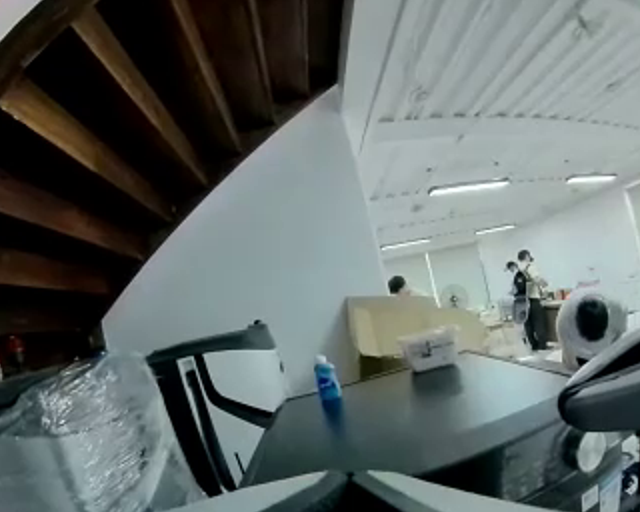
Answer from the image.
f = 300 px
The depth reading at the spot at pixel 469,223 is 474 cm.
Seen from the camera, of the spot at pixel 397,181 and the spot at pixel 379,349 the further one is the spot at pixel 397,181.
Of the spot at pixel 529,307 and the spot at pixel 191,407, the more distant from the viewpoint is the spot at pixel 529,307.
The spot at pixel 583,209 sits 446 cm from the camera.
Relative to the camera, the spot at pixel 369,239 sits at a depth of 189 cm.
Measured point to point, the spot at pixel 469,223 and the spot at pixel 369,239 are 360 cm apart.
